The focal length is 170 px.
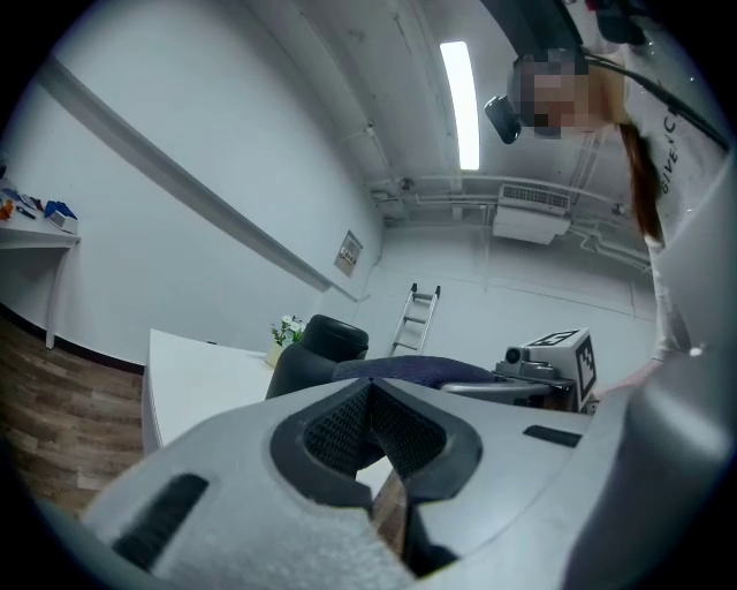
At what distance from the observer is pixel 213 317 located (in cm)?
117.4

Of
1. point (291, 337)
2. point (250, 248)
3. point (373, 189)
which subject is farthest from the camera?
point (373, 189)

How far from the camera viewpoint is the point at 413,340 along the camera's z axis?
2.328 meters

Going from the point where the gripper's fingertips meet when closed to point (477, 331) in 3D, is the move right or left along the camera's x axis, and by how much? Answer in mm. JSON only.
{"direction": "right", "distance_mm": 1451}

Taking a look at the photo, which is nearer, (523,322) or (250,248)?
(250,248)

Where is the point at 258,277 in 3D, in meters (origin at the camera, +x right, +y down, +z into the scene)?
(-1.029, -0.155, 1.493)

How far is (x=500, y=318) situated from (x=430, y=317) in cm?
96.6

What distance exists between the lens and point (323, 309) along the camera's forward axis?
2.293 metres

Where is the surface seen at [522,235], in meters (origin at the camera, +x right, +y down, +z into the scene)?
(2.234, -0.833, 1.942)

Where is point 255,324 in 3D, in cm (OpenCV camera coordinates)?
(-110.2, 30.6, 152.9)

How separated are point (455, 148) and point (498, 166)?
647 mm

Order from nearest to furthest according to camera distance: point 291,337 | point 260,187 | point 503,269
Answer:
point 291,337, point 260,187, point 503,269

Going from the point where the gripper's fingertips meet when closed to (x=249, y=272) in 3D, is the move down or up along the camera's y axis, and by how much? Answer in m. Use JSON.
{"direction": "up", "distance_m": 0.244}

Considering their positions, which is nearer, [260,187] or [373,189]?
[260,187]

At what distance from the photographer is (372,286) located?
9.631ft

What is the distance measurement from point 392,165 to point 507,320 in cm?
266.2

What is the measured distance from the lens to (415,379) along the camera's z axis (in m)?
0.118

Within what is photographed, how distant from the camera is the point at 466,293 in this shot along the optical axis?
2.277 metres

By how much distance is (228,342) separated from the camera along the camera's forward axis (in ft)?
4.289

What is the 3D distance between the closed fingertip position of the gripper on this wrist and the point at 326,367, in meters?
0.103

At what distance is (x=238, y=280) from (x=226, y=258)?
0.222 m

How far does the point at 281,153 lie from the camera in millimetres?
1247

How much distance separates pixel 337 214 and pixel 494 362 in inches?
107.74

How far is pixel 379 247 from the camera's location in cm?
315.1

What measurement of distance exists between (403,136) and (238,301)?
256.7 cm

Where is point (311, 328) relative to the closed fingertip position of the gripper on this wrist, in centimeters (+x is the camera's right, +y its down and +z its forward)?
(-8.0, -0.7, 10.8)
